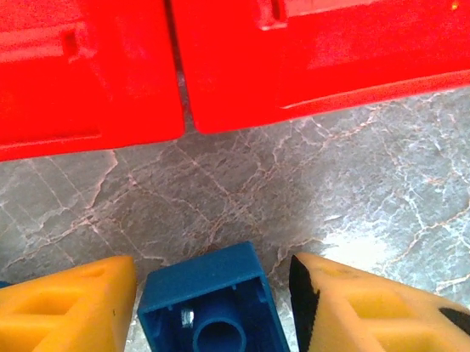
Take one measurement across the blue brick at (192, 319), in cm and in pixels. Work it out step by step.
Actual size ≈ 3.3 cm
Endpoints: (144, 334), (272, 295)
Size in pixels = √((272 − 144)² + (334 − 295)²) = 134 px
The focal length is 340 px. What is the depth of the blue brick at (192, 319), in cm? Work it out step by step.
Distance = focal length × actual size / size in pixels = 340 × 3.3 / 134 = 8.4 cm
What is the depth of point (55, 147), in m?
0.063
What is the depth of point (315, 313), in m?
0.071
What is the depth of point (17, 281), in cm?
10.2
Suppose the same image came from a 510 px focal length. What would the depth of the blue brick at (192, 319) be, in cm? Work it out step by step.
Distance = focal length × actual size / size in pixels = 510 × 3.3 / 134 = 12.6 cm
